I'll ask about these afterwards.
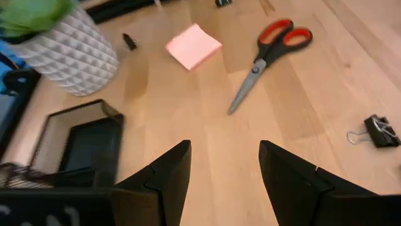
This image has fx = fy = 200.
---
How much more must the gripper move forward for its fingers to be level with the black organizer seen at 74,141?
Approximately 0.199m
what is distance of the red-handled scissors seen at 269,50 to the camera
Approximately 0.310m
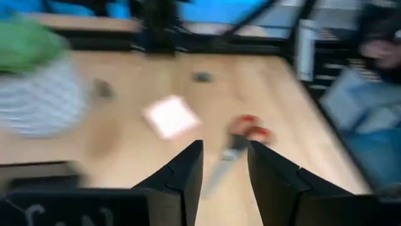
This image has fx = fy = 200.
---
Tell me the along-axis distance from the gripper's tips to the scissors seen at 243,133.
Approximately 0.256m
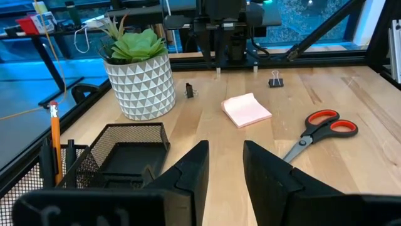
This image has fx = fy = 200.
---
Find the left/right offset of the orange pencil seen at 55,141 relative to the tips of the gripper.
0.175m to the left
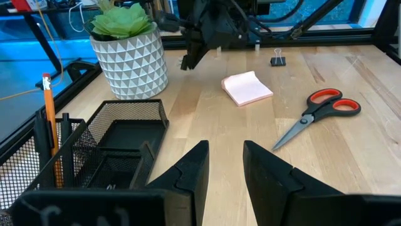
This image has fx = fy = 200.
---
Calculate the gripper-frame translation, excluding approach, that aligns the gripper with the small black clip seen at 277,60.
0.168m to the right / 0.012m up
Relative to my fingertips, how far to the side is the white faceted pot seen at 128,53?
0.140m to the left
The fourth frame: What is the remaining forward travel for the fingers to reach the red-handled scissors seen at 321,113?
Approximately 0.214m
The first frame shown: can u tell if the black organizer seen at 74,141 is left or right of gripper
Left
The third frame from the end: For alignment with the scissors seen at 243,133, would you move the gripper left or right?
Right
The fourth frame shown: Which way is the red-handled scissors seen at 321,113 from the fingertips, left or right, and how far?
0.182m to the right
